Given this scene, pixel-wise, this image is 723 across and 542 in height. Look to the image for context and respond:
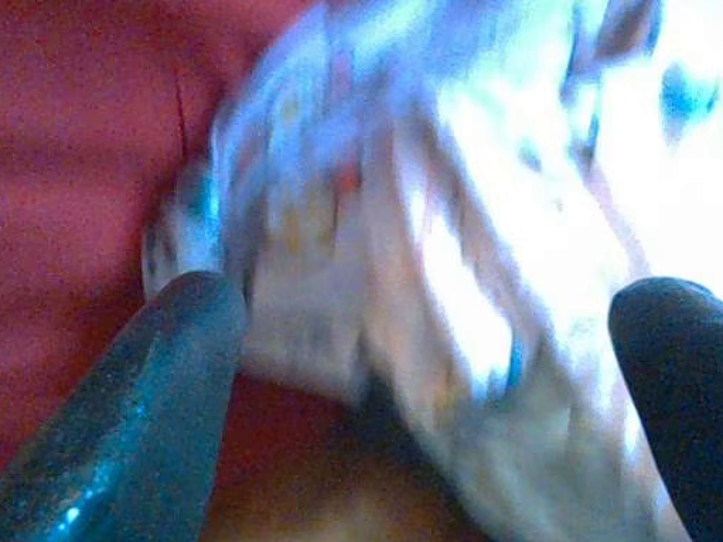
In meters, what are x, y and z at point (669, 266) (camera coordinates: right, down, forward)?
(0.187, -0.002, 0.340)

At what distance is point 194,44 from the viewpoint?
12.70 inches

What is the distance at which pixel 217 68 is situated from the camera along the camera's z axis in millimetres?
356

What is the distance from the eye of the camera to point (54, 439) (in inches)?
2.42

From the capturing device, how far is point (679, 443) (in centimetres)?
8.0

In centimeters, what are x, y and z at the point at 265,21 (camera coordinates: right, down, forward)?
(-5.9, -15.2, 35.4)

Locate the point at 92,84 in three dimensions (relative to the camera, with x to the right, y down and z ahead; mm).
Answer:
(-133, -93, 291)

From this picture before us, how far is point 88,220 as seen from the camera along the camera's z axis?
1.178 feet

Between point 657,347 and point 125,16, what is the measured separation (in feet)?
0.895

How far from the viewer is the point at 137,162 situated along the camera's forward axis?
36.1 cm

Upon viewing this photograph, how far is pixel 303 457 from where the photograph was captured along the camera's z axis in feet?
2.784

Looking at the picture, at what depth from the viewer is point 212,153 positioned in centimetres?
40.0

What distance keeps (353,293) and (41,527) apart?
33.8 centimetres

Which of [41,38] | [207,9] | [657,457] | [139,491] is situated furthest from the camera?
[207,9]

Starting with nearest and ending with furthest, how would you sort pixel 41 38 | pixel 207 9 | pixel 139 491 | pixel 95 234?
1. pixel 139 491
2. pixel 41 38
3. pixel 207 9
4. pixel 95 234

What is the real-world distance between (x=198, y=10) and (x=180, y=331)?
271mm

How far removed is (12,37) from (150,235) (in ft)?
0.604

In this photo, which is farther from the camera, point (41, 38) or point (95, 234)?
point (95, 234)

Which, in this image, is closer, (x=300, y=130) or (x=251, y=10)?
(x=251, y=10)

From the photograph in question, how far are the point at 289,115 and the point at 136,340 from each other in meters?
0.369

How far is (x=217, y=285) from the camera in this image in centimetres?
9.6

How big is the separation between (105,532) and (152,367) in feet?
0.063

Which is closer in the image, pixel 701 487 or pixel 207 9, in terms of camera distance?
pixel 701 487
